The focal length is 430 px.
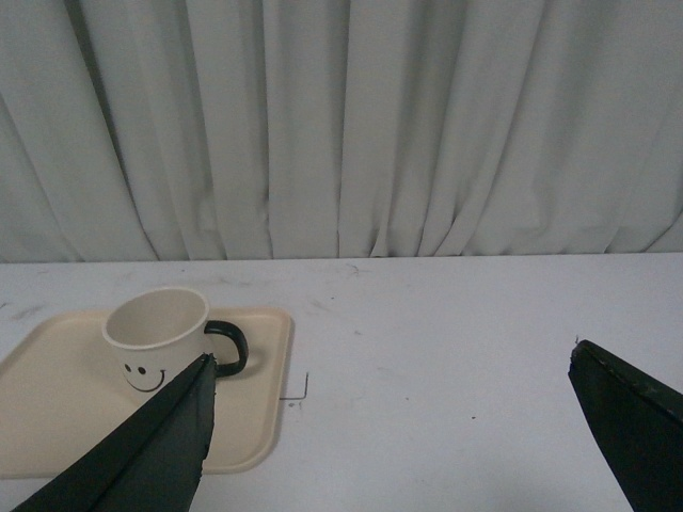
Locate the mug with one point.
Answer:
(158, 339)

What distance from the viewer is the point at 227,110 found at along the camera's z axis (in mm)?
506

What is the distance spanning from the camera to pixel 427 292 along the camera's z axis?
0.58 metres

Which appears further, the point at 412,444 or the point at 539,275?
the point at 539,275

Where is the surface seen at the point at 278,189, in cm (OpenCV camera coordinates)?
(-8.6, -9.7, 57.4)

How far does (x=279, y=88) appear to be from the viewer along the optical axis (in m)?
0.49

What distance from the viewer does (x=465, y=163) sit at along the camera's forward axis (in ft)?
1.83

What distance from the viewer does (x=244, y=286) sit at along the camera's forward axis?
0.60 metres

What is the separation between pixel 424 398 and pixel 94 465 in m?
0.40

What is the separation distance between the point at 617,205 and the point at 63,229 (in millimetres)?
801

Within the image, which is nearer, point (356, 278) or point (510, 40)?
point (510, 40)

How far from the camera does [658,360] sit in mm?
471

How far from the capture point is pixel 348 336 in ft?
1.66

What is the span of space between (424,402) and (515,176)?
335 mm

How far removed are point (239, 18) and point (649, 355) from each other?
58.8 centimetres

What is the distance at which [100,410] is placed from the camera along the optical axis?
414mm

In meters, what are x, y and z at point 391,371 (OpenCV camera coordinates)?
(0.053, 0.119, 0.458)
